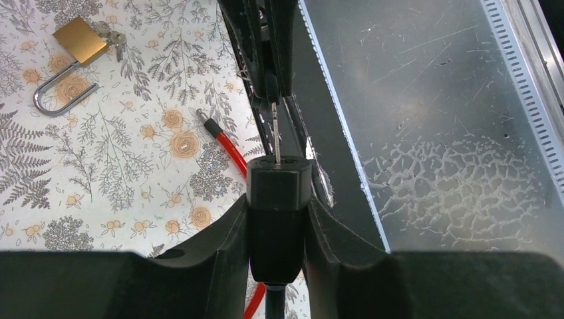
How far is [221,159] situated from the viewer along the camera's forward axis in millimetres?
416

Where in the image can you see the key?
(275, 133)

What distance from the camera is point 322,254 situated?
0.251 ft

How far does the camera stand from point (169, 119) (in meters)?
0.413

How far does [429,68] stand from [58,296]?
1.851 feet

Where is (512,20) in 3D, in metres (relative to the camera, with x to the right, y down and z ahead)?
(0.431, -0.267, 0.532)

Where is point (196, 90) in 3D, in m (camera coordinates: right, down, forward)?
(-0.129, -0.108, 0.424)

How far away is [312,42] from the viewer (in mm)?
460

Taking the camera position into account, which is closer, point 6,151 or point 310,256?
point 310,256

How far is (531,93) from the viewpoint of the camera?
20.34 inches

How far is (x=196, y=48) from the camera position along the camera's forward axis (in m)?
0.433

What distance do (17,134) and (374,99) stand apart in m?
0.516

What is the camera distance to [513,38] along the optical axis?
0.527 meters

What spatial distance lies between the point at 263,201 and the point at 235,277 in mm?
34

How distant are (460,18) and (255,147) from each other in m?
0.444

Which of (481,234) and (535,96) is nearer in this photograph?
(481,234)

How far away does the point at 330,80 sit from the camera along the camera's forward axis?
1.498ft

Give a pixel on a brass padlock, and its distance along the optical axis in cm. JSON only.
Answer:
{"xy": [80, 41], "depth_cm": 39.5}

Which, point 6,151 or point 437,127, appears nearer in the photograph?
point 6,151

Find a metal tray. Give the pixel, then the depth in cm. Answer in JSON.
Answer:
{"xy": [452, 133], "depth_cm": 47.9}
